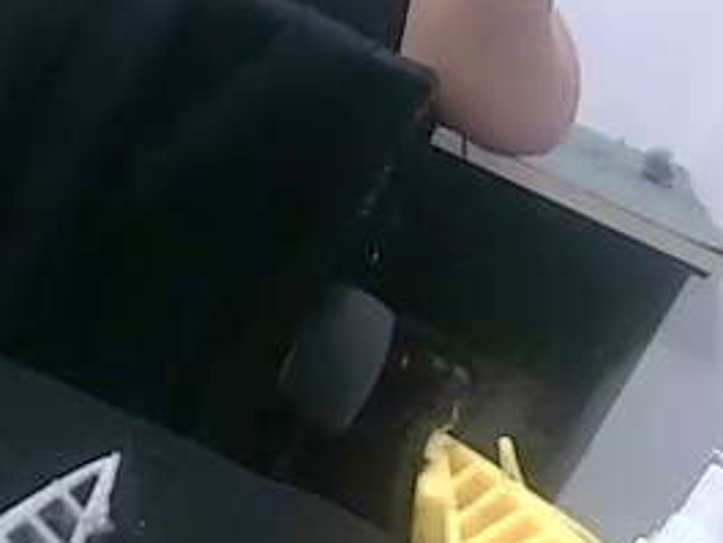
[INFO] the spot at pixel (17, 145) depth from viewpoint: 51.0 cm.
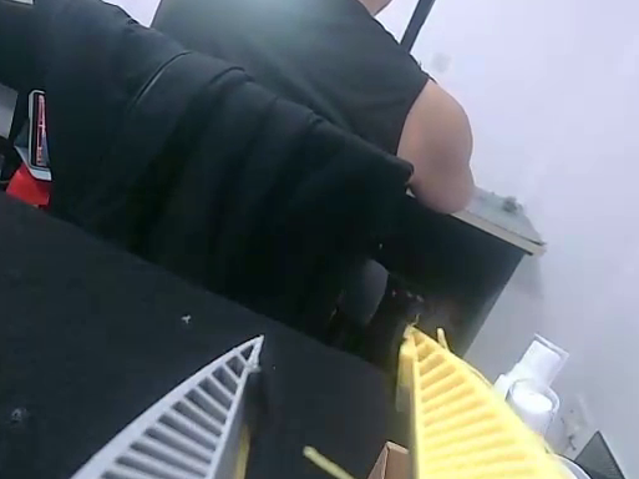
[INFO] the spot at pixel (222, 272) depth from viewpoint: 54.4 cm.
